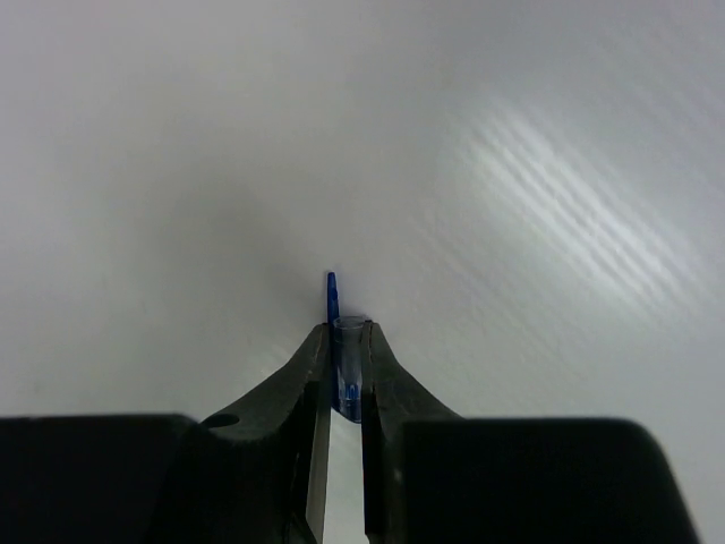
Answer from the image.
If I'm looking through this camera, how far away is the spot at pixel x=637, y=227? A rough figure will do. 14 cm
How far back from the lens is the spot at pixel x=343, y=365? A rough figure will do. 15 cm
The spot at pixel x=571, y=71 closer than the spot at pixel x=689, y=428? yep
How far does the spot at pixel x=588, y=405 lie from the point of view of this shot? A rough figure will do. 15 cm
